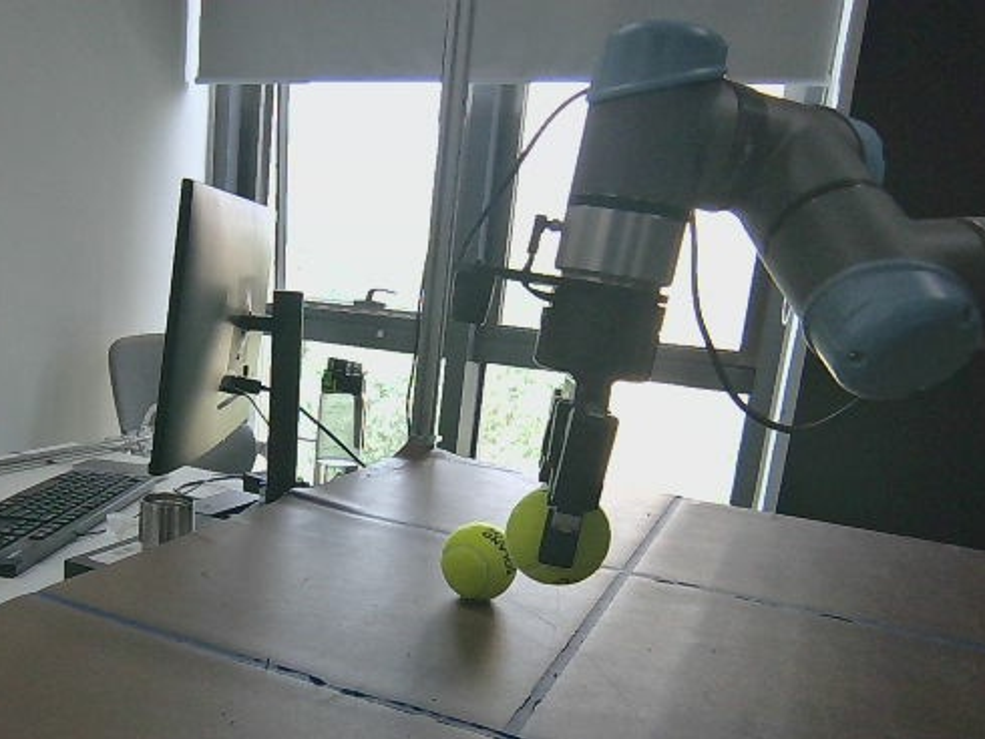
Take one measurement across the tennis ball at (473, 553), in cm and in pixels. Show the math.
Physical size ~ 6.4 cm
Edge pixels: (464, 527), (489, 597)
Size in the image = sqrt((489 - 464)**2 + (597 - 527)**2) = 74 px
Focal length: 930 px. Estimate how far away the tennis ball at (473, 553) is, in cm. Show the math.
Distance from the camera = focal length * physical size / size in the image = 930 * 6.4 / 74 = 80.4 cm
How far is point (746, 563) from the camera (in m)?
1.016
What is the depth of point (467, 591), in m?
0.812
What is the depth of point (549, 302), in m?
0.548
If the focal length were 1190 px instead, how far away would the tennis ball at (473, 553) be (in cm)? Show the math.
Distance from the camera = focal length * physical size / size in the image = 1190 * 6.4 / 74 = 102.9 cm
